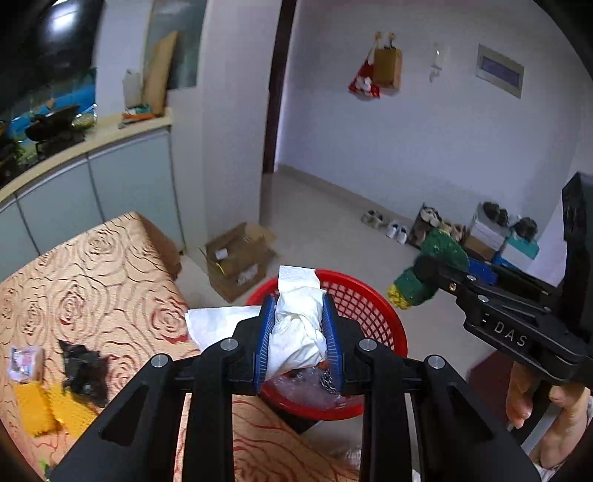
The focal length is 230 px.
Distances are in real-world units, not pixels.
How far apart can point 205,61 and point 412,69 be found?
147.6 cm

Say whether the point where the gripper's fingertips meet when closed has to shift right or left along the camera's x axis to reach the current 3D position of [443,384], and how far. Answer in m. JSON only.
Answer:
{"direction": "right", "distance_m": 0.048}

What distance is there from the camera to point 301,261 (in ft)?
4.395

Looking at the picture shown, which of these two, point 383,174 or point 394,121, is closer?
point 394,121

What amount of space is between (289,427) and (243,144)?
36.37 inches

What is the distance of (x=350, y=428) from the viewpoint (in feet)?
2.110

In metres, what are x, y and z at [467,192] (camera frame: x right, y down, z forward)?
(1.283, -0.403, 1.322)

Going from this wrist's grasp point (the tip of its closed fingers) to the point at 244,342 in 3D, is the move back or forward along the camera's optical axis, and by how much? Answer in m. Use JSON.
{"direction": "back", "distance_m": 0.049}

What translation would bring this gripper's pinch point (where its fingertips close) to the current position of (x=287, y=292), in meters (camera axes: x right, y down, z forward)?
(-0.005, -0.009, -0.003)

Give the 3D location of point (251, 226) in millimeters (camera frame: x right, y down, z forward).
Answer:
(-225, -99, 1132)

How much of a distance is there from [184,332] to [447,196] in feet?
6.031

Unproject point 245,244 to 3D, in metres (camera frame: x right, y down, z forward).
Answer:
(-0.234, -0.011, 1.051)

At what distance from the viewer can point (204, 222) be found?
3.031 feet

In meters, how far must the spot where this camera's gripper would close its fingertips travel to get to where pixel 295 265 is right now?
1.179

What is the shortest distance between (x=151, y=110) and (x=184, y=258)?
32.92 inches

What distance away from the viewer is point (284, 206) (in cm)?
180.8

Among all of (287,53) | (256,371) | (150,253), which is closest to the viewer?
(256,371)

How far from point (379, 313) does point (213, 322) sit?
0.790ft

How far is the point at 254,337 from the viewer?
8.4cm

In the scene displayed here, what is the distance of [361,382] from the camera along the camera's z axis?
63mm

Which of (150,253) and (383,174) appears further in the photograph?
(383,174)

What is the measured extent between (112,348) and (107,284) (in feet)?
0.340

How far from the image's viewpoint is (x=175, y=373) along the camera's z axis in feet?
0.207

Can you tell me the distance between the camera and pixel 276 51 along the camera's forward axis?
4.919 ft

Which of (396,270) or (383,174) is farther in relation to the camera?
(383,174)

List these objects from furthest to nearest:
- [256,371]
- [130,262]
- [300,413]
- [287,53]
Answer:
[287,53] > [130,262] > [300,413] > [256,371]

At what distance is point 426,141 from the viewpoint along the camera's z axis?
1.370m
